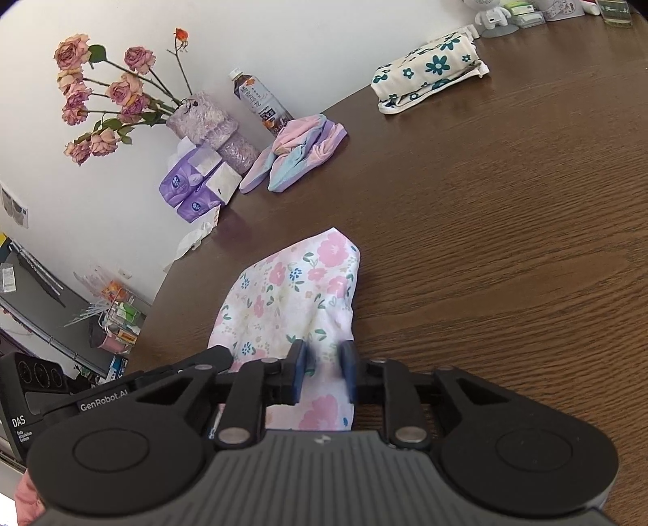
- viewer distance to the dark wooden desk at 506,227: 17.0 centimeters
- distance the spot at 525,297 to the spot at 434,392: 10.0 centimeters
- Euclidean the spot at 103,276–the spot at 198,401: 211.5 centimeters
- the bottled tea drink at 259,101 camera distance: 58.3 centimeters
- front-most of the spot at 374,85, the spot at 105,214: the spot at 374,85
